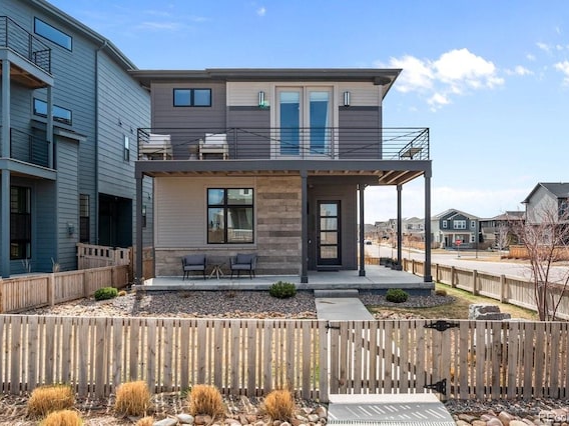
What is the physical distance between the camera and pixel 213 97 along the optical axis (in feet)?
43.9

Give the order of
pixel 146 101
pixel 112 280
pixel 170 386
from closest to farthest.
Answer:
pixel 170 386, pixel 112 280, pixel 146 101

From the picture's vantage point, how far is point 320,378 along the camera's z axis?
473cm

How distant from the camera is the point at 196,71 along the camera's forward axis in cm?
1290

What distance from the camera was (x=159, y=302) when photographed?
33.4 feet

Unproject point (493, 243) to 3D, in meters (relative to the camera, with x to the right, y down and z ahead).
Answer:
(31.24, 4.55, 56.02)

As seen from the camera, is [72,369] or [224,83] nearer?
[72,369]

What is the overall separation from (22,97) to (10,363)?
12.4 m

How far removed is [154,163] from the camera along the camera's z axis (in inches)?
465

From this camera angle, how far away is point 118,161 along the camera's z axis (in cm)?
1913

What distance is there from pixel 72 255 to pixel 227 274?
6650 mm

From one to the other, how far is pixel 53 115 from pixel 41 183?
308 centimetres

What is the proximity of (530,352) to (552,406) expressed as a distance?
642 mm

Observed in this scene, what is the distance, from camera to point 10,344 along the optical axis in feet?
16.8

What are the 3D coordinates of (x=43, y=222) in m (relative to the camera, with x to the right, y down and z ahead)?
(-8.99, 0.35, 13.93)

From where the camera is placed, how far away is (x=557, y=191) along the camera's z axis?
44207 mm

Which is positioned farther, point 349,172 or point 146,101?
point 146,101

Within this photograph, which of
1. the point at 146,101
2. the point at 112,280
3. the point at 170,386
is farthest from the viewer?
the point at 146,101

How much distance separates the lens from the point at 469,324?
16.1ft

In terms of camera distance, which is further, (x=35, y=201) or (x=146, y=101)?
(x=146, y=101)

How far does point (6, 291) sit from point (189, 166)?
18.6 feet

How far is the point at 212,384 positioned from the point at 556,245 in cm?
701

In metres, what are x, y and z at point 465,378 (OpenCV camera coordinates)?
(2.30, 2.11, 4.77)
